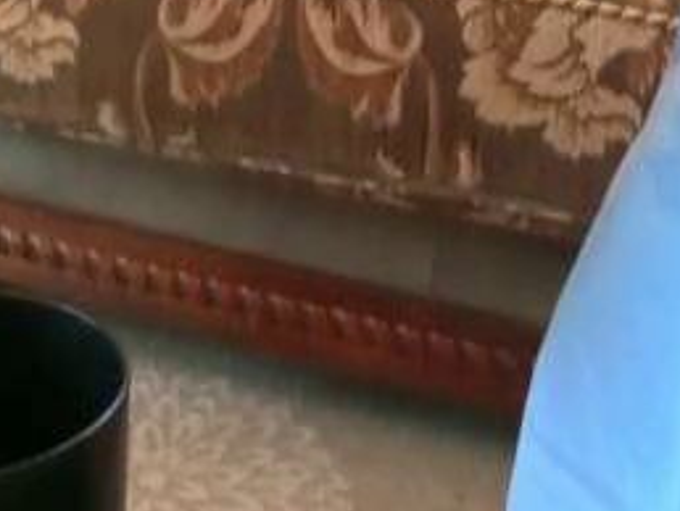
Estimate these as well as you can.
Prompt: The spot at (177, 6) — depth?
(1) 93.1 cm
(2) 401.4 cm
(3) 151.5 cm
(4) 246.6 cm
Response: (1) 93.1 cm

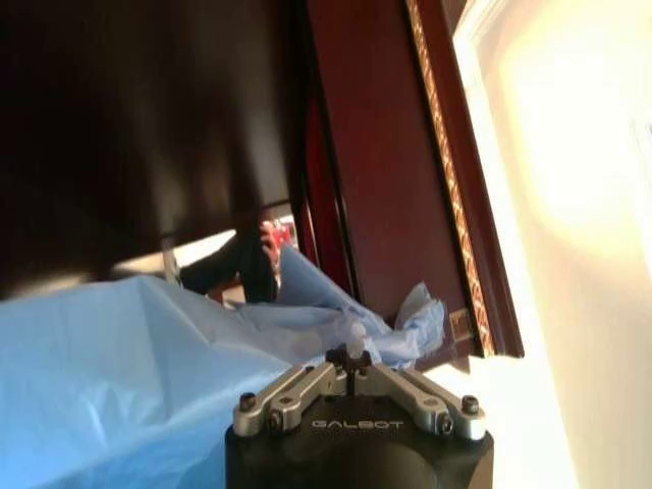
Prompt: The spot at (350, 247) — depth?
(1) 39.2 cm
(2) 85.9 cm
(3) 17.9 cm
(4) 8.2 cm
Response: (1) 39.2 cm

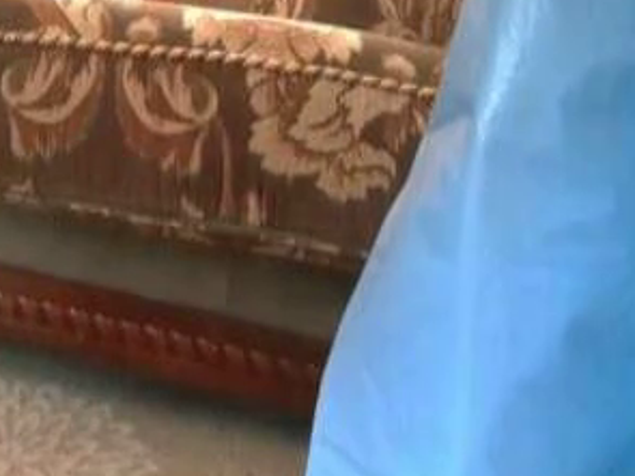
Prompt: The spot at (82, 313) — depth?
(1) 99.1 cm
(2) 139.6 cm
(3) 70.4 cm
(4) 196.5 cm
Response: (1) 99.1 cm

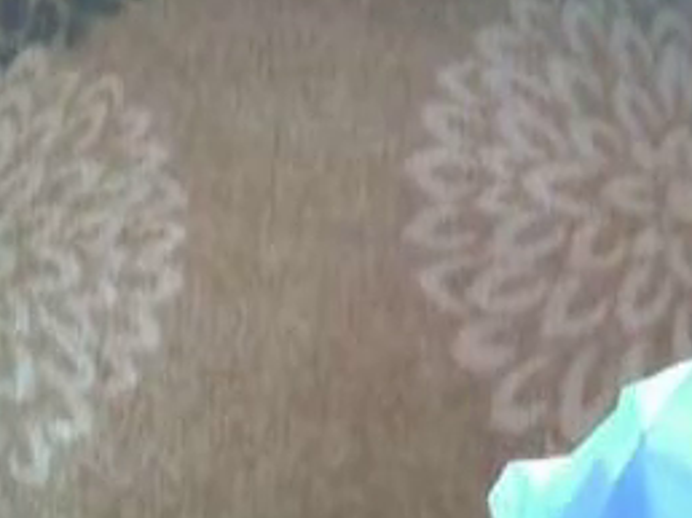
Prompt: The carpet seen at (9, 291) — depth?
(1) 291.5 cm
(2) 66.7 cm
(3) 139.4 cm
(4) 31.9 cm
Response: (2) 66.7 cm

